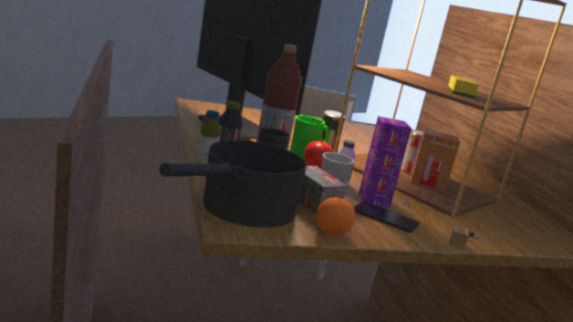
Judging from the image, how far is the bottle at (208, 135) from the surface at (355, 194) in cm? Reply in plain English.
Answer: From the bottle at (208, 135) to the surface at (355, 194) it is 39 cm.
Report the point-to-point distance between the box at (434, 160) and the pot at (247, 187). [cm] Reply in plain English.
Answer: A straight line from the box at (434, 160) to the pot at (247, 187) would be 64 cm long.
Distance of the bottle at (208, 135) from the lens in cm? Reply in plain English.
Answer: The depth at the bottle at (208, 135) is 125 cm.
Find the distance between the surface at (5, 306) and the camera. [cm] Reply in plain English.
Answer: The surface at (5, 306) lies at roughly 199 cm from the camera.
Give the depth of the box at (434, 160) relative to the camera. [cm] Reply in plain English.
Answer: From the viewpoint of this photo, the box at (434, 160) is 142 cm away.
